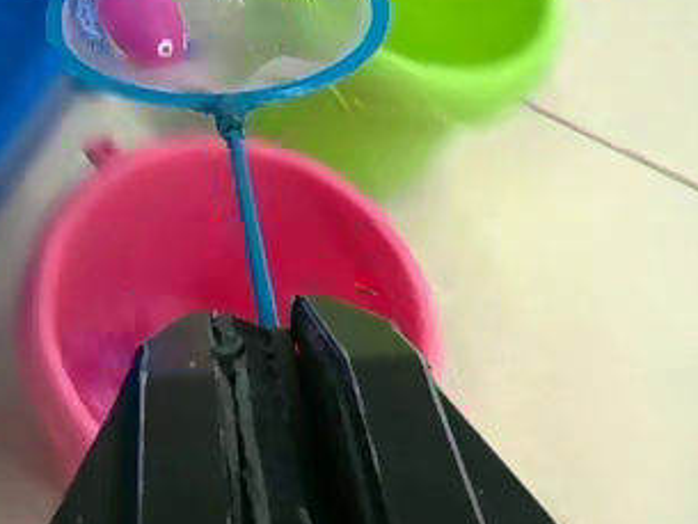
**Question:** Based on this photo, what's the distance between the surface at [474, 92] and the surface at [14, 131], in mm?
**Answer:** 148 mm.

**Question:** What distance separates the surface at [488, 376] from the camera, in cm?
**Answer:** 34.7 cm.

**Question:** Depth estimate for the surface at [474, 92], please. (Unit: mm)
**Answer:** 302 mm.

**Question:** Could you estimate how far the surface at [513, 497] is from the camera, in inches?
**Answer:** 2.6 in.

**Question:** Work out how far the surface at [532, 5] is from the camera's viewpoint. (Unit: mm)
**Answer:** 341 mm.

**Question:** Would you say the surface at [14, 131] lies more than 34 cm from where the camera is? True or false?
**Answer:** False.

